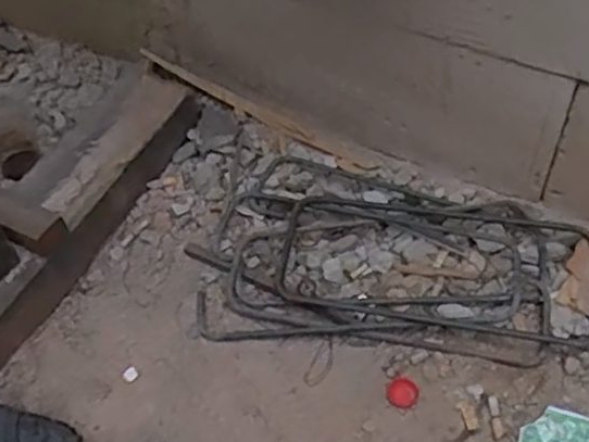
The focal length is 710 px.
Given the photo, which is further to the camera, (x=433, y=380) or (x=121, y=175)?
(x=121, y=175)

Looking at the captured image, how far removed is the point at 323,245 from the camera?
84.2 cm

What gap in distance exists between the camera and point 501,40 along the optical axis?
2.385 feet

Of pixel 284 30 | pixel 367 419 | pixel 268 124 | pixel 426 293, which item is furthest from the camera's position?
pixel 268 124

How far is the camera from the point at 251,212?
87.3cm

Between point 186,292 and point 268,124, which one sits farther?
point 268,124

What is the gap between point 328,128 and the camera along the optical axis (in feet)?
3.121

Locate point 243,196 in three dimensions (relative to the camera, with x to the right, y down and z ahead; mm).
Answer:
(-62, -31, 884)

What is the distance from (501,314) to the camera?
0.769m

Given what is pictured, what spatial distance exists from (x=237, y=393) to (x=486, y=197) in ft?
1.275

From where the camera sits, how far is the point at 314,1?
0.844 metres

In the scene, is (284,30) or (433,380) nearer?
(433,380)

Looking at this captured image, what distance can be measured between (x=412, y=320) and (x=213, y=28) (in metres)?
0.467

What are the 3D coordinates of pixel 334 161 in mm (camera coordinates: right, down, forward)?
(52, -79, 929)

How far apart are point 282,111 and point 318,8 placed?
16.9 cm

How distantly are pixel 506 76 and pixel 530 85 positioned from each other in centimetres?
2.7

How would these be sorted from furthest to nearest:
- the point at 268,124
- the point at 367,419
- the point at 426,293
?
the point at 268,124 > the point at 426,293 > the point at 367,419

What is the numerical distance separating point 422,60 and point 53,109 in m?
0.536

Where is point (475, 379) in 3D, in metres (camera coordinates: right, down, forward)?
(0.186, 0.163, 0.723)

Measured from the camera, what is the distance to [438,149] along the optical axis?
2.863ft

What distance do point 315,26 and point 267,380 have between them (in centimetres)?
42.5

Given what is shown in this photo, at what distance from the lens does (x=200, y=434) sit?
2.362 feet
